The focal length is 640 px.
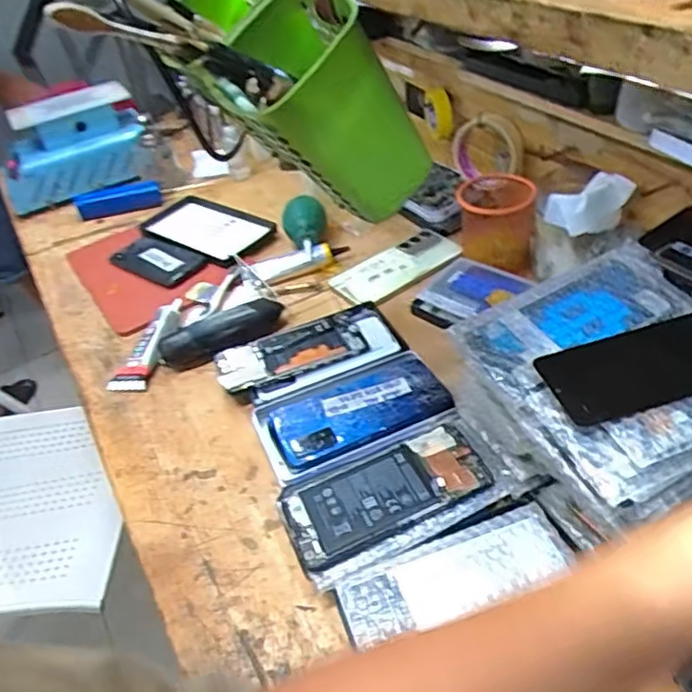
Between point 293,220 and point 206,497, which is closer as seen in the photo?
point 206,497

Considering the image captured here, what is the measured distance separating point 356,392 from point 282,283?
222 mm

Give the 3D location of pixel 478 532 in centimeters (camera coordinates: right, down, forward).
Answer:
(9.9, 14.0, 48.3)

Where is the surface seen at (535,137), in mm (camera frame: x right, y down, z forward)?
(215, -237, 733)

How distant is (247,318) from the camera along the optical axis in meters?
0.700

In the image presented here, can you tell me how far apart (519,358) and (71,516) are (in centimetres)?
69.2

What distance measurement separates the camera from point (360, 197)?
395 millimetres

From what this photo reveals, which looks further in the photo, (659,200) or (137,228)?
(137,228)

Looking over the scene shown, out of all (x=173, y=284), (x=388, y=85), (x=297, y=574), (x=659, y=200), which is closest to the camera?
(x=388, y=85)

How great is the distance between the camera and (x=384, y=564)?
474mm

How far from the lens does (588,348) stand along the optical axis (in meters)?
0.445

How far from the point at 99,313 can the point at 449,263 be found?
0.419 meters

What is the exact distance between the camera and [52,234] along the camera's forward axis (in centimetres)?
89.7

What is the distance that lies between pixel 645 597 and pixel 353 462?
13.54 inches

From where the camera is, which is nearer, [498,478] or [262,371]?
[498,478]

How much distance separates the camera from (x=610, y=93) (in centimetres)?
55.7

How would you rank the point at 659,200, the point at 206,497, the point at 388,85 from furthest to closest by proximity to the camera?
the point at 659,200 → the point at 206,497 → the point at 388,85

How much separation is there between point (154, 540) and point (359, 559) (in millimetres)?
175

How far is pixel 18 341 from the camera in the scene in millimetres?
1676

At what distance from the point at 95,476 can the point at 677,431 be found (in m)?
0.791

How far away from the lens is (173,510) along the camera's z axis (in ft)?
1.809

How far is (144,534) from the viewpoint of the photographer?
53.6cm

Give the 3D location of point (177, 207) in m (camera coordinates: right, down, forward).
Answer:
(-0.238, -0.196, 0.910)
